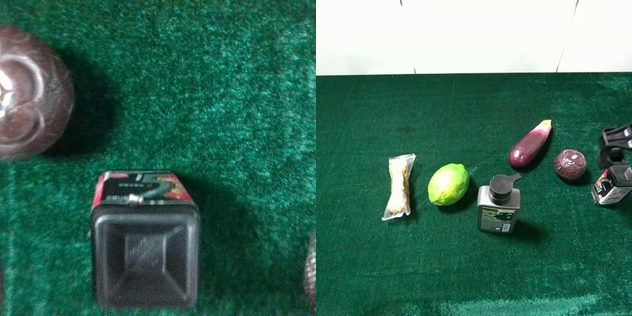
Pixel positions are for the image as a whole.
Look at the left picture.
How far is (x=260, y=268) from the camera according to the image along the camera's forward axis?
0.751ft

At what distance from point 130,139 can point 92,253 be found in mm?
82

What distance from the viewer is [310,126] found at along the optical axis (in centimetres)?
21.8

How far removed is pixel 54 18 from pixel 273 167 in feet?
0.454

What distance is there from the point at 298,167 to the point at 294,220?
0.030m

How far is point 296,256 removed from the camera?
9.03 inches

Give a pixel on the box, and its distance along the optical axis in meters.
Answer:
(146, 250), 0.142 meters

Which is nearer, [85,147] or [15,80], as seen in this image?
[15,80]

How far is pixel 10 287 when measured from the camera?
0.219 meters

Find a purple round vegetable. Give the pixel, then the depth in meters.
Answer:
(0, 89), 0.152 meters

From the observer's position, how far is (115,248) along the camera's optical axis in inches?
5.52

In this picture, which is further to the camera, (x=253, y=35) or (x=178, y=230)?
(x=253, y=35)

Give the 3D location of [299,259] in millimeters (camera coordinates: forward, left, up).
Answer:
(230, -80, -57)

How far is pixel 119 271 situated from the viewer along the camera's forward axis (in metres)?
0.142

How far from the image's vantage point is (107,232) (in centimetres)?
13.9

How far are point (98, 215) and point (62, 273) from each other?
98 mm

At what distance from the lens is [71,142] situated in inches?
8.21

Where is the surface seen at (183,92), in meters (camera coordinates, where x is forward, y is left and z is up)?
(0.209, -0.014, 0.034)
